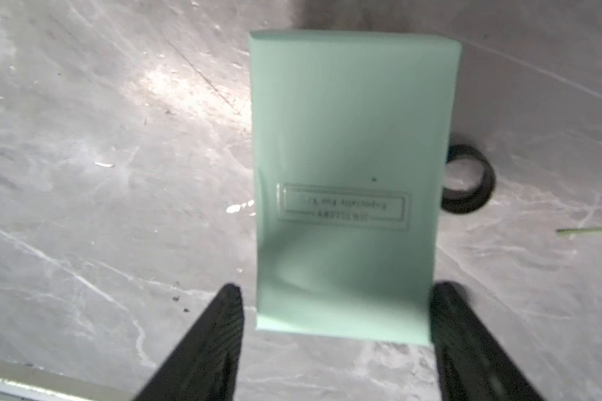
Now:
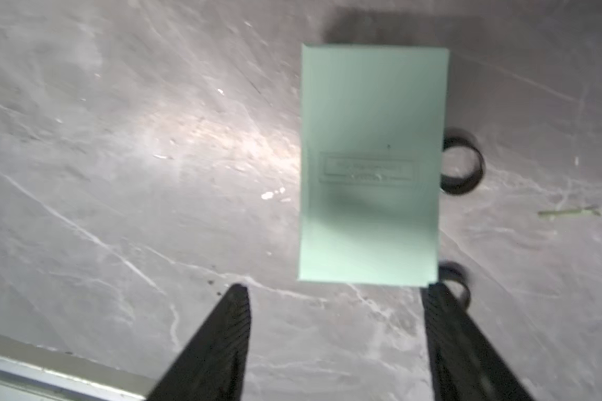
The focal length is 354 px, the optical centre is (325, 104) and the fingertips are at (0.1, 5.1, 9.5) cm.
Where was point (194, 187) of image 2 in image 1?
[146, 199]
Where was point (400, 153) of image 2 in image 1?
[386, 187]
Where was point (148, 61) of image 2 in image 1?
[72, 50]
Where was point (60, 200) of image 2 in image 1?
out of view
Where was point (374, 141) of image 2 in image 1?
[351, 171]
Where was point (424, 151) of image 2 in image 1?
[418, 183]
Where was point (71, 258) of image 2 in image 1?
[16, 272]
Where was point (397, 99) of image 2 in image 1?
[384, 115]
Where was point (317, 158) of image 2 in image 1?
[275, 191]
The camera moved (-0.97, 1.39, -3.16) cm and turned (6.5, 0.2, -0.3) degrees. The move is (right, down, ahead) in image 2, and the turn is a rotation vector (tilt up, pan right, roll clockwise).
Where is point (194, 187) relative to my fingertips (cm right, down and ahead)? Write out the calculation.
Match in image 1: (146, 199)
Lens distortion: small
Without the rotation = (146, 199) rotated by (-6.5, -0.2, 0.3) degrees = (137, 243)
Disparity in x = 137 − 194 = -57 px
Pixels from centre = 137 − 325 = -188 px
Depth = (focal length × move right − pixels from centre × move ahead) ÷ disparity = (354 × (-0.97) − (-188) × (-3.16)) ÷ (-57) = (-343.38 − 594.08) ÷ (-57) = -937.46 ÷ (-57) = 16.4 cm
Right of the camera ≈ -6.1 cm
Down from the camera ≈ 3.6 cm
Offset = (right, down, depth) − fingertips = (-6.1, 3.6, 16.4) − (0.1, 5.1, 9.5) = (-6.2, -1.5, 6.9) cm
If I closed now, would that point be between the fingertips? no
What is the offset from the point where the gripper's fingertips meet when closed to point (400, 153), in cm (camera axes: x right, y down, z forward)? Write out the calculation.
Match in image 1: (386, 187)
Lens distortion: small
Without the rotation = (386, 187) rotated by (-6.5, -0.2, 0.3) degrees = (386, 231)
Disparity in y = 231 − 153 = 78 px
Pixels from centre = 231 − 104 = 127 px
Depth = (focal length × move down − pixels from centre × move ahead) ÷ disparity = (354 × 1.39 − 127 × (-3.16)) ÷ 78 = (492.06 − (-401.32)) ÷ 78 = 893.38 ÷ 78 = 11.5 cm
Right of the camera = (x − centre x) × depth ÷ focal length = (400 − 325) × 11.5 ÷ 354 = 2.4 cm
Down from the camera = (y − centre y) × depth ÷ focal length = (153 − 104) × 11.5 ÷ 354 = 1.6 cm
Offset = (right, down, depth) − fingertips = (2.4, 1.6, 11.5) − (0.1, 5.1, 9.5) = (2.3, -3.5, 2.0) cm
If I closed now, would that point be between the fingertips? no
